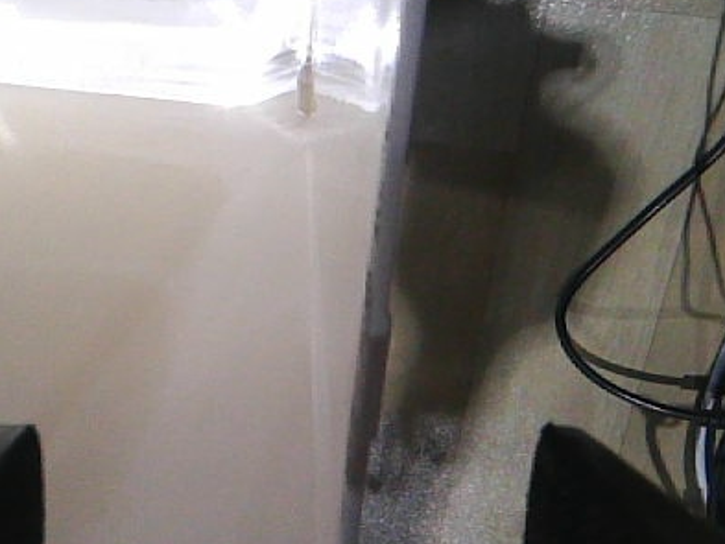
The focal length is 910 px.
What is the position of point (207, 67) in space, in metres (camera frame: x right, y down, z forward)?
(-0.104, -0.139, 0.611)

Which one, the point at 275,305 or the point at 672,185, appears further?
the point at 672,185

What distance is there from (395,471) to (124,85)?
0.37 meters

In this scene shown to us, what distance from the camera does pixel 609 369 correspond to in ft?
2.32

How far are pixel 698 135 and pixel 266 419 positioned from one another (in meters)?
0.49

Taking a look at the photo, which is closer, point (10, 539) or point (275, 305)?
point (10, 539)

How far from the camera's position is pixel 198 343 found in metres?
0.30

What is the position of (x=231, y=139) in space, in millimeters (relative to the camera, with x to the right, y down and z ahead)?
(-78, -80, 542)

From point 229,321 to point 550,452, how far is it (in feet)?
0.68

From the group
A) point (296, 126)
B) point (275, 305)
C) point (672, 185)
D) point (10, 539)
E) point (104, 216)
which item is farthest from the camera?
point (672, 185)

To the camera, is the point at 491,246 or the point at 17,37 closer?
the point at 17,37

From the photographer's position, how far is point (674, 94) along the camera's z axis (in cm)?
64.7

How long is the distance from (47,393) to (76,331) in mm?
36

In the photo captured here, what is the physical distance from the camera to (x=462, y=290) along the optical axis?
689 mm

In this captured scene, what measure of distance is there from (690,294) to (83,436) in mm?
538

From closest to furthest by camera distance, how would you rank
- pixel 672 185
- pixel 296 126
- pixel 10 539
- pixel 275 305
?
1. pixel 10 539
2. pixel 275 305
3. pixel 296 126
4. pixel 672 185

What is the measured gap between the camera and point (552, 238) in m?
0.68

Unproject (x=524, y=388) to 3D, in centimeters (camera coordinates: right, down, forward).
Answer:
(12.5, 9.0, 71.6)

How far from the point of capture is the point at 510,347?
70.6 cm

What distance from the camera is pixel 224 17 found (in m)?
0.60

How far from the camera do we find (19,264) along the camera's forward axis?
34.4cm

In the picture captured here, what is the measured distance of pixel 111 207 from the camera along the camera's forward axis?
413mm

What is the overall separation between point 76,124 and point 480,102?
0.27m
